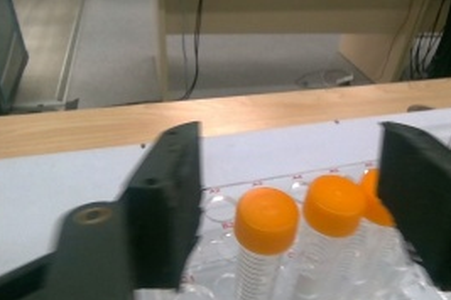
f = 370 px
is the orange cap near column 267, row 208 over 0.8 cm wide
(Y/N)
Y

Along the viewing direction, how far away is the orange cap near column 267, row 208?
11.8 cm

